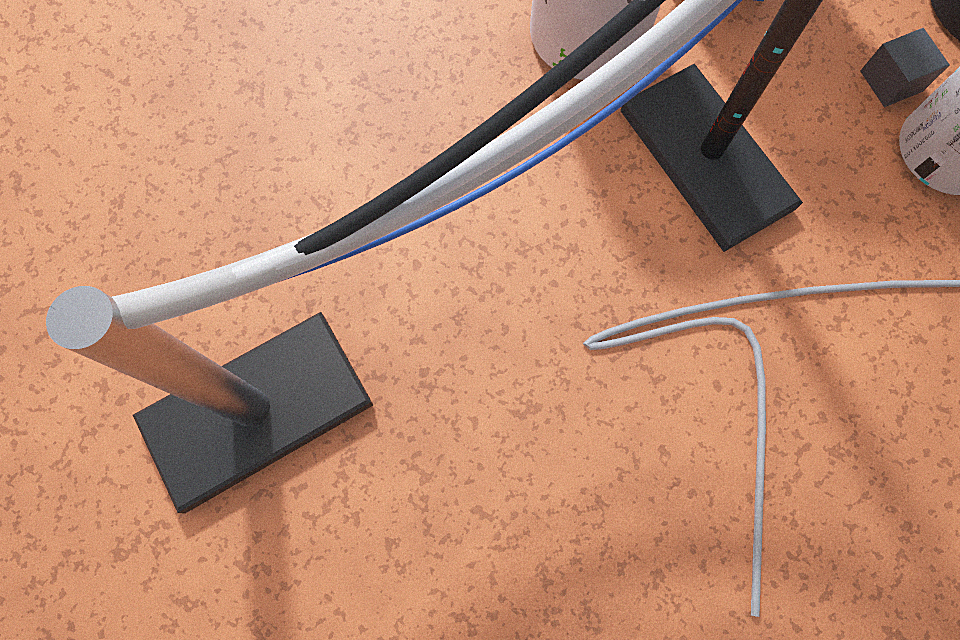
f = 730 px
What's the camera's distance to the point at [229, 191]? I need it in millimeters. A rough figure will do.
459
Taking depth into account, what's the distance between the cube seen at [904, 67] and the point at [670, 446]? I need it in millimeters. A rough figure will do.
277
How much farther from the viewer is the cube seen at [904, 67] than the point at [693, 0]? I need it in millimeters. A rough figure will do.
179
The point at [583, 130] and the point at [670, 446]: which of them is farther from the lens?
point at [670, 446]
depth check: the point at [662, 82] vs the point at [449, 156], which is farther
point at [662, 82]
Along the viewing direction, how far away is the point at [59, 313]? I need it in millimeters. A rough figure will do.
232
